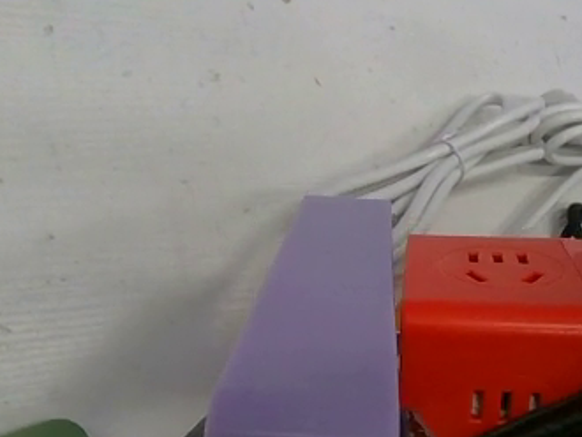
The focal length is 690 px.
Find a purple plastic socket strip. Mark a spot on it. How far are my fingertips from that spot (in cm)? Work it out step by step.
Where the fingertips would meet: at (311, 417), depth ≈ 14.8 cm
Purple plastic socket strip: at (305, 420), depth ≈ 11.0 cm
Forward = object depth - fingertip depth = 11.0 - 14.8 = -3.8 cm
Right of the fingertips ≈ 0.1 cm
Down from the fingertips ≈ -0.6 cm
Distance = sqrt(forward^2 + right^2 + down^2) = sqrt((-3.8)^2 + 0.1^2 + (-0.6)^2) = 3.8 cm
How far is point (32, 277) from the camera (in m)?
0.266
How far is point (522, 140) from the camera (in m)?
0.439
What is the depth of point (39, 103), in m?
0.281
